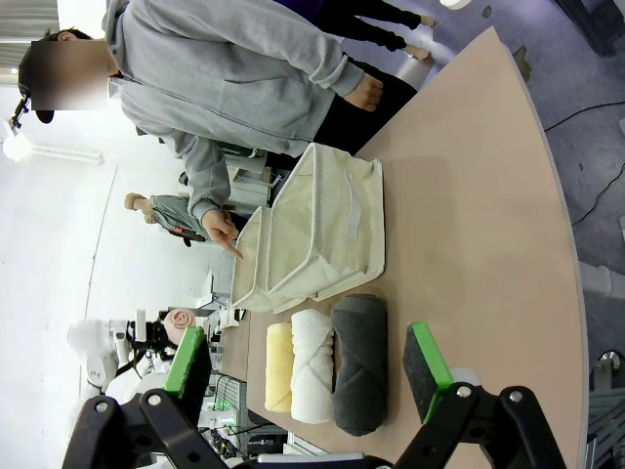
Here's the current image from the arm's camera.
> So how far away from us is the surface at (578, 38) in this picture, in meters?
0.955 m.
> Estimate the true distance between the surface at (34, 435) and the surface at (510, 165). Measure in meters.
5.494 m.
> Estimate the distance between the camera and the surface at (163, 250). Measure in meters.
5.618 m.
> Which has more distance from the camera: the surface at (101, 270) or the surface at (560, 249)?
The surface at (101, 270).
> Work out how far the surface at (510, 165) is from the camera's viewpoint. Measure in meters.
0.358 m.
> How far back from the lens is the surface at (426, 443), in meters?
0.077 m.
